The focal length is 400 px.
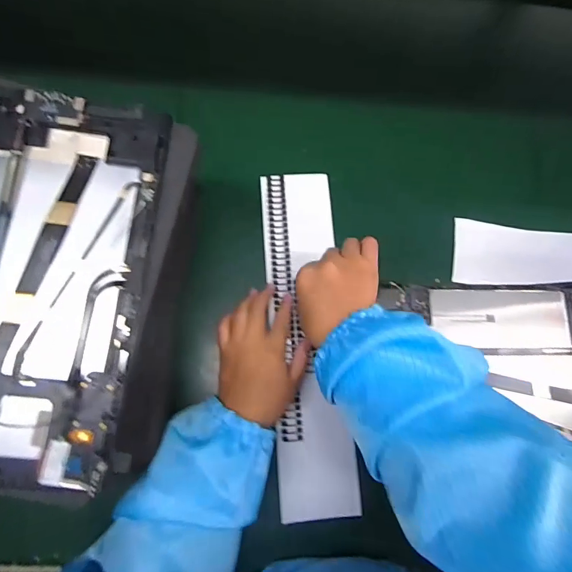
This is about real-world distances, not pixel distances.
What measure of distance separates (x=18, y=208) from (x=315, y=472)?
32.6 centimetres

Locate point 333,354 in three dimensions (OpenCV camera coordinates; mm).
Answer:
(34, 50, 292)

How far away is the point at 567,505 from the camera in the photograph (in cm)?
23.8

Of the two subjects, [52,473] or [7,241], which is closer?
[52,473]

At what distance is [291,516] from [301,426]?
0.079m

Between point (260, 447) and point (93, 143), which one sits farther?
point (260, 447)

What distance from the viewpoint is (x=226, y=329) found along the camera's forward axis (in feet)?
1.248

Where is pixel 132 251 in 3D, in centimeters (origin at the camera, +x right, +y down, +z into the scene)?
(-9.7, -2.2, 25.4)

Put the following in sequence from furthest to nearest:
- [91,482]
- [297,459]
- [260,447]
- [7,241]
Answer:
[297,459], [260,447], [7,241], [91,482]

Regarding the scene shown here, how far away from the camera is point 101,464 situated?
228mm

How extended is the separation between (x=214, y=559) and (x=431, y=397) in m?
0.221

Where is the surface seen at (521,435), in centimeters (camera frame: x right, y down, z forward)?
(15.6, 9.9, 26.7)

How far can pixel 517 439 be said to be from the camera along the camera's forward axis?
0.264 m

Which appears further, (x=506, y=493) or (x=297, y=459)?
(x=297, y=459)

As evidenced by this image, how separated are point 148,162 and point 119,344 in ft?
0.391

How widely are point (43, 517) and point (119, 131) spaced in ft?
1.131

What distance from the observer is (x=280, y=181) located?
0.444 metres

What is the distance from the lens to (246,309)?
0.379 m

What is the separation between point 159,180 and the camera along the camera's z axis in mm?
266

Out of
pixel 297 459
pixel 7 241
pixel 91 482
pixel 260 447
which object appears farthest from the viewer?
pixel 297 459

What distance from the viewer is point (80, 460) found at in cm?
22.7

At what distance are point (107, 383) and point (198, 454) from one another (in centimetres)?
10.8

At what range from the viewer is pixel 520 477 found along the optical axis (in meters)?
0.242
